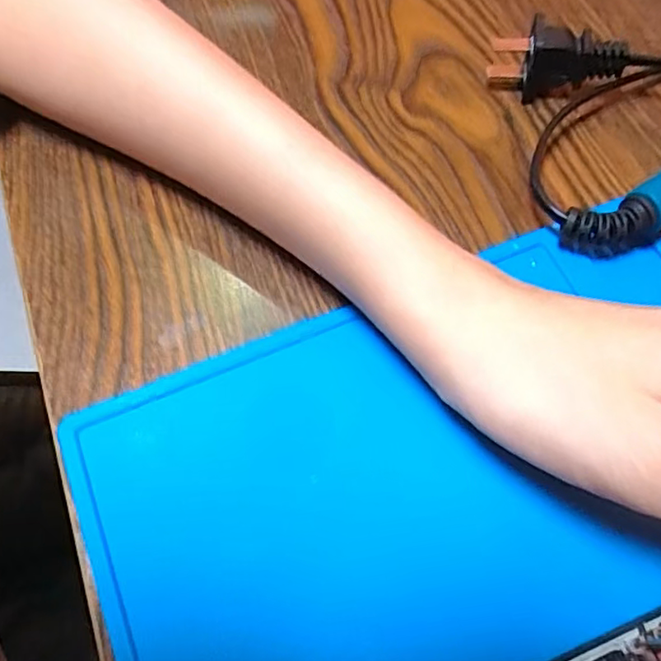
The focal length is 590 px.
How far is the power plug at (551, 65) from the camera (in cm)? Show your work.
Endpoints: (491, 82), (620, 44)
True span ≈ 5.5 cm
Apparent span = √((620 - 491)² + (82 - 44)²) = 134 px
Depth = focal length × true span / apparent span = 590 × 5.5 / 134 = 24.2 cm
